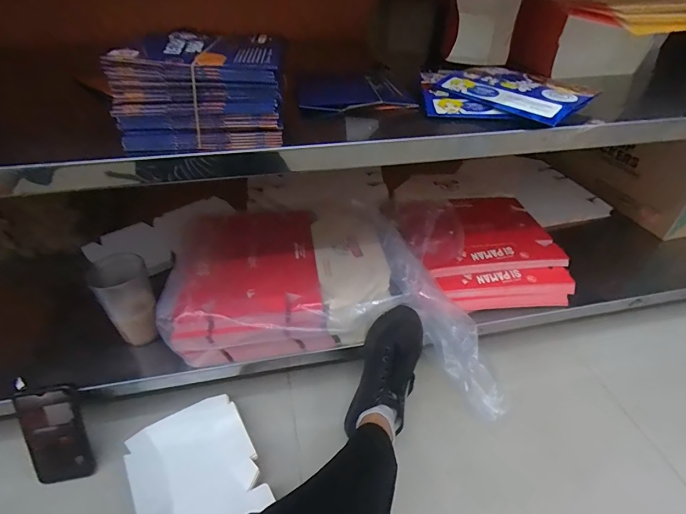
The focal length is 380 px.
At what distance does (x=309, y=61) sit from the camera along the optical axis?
0.724 meters

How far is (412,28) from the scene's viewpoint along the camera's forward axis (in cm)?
82.4

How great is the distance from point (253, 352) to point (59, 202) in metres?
0.748

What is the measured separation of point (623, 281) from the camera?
3.263 feet

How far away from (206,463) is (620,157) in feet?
3.866

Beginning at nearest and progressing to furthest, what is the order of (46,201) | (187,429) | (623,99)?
1. (187,429)
2. (623,99)
3. (46,201)

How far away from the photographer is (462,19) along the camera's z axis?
60.7cm

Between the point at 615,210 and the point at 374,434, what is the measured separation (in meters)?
0.924

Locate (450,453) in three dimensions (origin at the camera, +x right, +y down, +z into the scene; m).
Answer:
(0.187, 0.341, 0.667)

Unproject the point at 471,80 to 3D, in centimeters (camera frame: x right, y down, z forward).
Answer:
(18.1, -24.9, 53.9)

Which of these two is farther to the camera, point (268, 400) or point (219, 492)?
point (268, 400)

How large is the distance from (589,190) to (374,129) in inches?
35.02

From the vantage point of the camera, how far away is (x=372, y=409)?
58.3 centimetres

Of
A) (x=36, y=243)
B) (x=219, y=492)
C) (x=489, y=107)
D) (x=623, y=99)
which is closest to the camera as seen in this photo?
(x=489, y=107)

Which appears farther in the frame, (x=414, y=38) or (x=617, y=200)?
(x=617, y=200)

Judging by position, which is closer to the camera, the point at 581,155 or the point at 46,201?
the point at 46,201

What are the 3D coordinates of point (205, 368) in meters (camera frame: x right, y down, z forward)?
(-0.227, 0.185, 0.636)

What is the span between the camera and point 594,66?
29.92 inches

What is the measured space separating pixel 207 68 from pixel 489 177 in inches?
38.97

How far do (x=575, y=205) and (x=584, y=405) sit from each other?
22.73 inches

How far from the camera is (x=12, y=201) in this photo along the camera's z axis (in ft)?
3.043

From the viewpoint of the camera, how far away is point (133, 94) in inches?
15.03

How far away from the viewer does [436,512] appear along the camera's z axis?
613 mm
